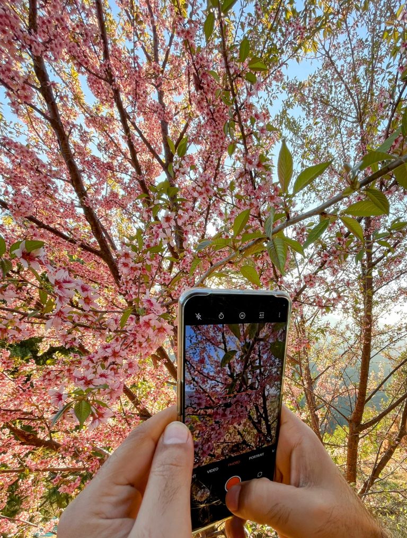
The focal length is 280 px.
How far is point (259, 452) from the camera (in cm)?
19.2
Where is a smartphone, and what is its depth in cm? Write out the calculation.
Location: (231, 389)
Opposite edges: (220, 520), (238, 290)
Size in pixels = sqrt((238 - 220)**2 + (520 - 290)**2) = 231 px
Real size ~ 15.3 cm
Distance = focal length * real size / size in pixels = 280 * 15.3 / 231 = 18.5 cm
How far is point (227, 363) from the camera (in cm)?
18.2
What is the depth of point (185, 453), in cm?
16.1
